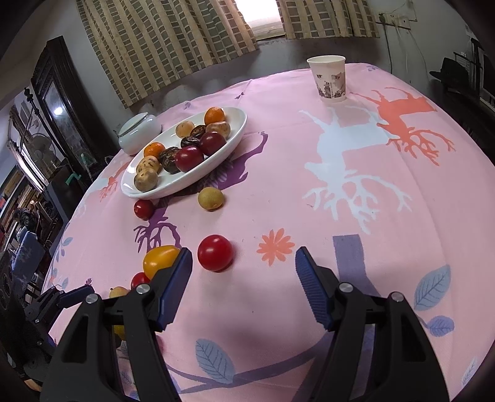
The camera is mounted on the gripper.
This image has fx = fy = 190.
the red tomato at column 215, row 250 width across (m)	0.030
spatial distance the yellow tomato at column 162, row 257 to the cup at column 329, row 69 (m)	0.355
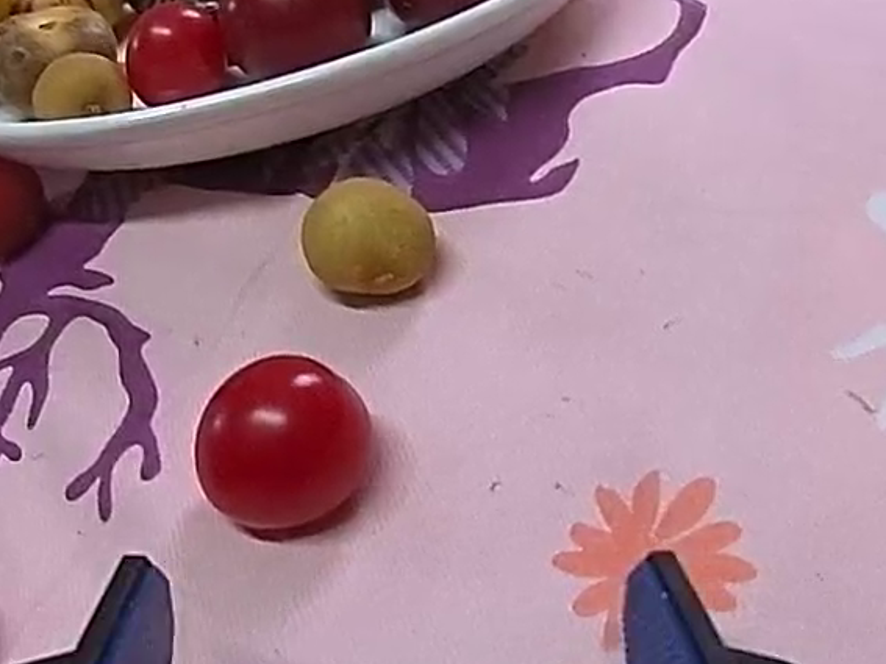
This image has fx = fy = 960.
the small yellow fruit at column 367, row 238 width across (m)	0.029
spatial distance the white plate at column 324, row 89 to the red tomato at column 280, row 456 (m)	0.095
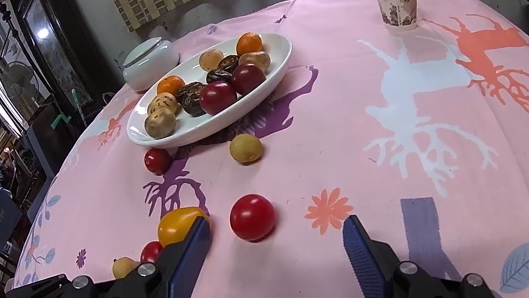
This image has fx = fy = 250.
spatial distance the white plate at column 191, row 130 to the red tomato at column 253, row 218 (m)	0.113
